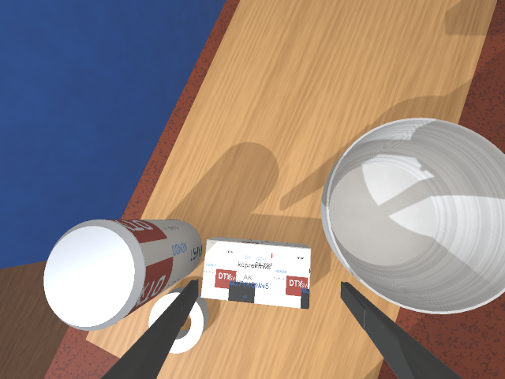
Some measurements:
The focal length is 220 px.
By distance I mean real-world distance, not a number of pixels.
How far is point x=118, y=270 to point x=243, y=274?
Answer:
10.7 cm
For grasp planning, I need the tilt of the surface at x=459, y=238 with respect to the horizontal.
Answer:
68 degrees
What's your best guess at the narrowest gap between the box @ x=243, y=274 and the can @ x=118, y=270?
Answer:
1.3 cm
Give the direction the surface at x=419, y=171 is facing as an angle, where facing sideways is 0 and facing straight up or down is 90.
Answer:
30 degrees
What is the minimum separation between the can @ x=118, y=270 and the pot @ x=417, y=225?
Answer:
12.4 cm
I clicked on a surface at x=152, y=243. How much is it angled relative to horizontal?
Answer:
90 degrees
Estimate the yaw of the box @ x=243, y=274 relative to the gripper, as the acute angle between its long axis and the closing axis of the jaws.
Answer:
4 degrees
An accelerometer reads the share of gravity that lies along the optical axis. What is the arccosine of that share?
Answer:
9 degrees
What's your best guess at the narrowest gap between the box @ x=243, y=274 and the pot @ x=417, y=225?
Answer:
1.6 cm
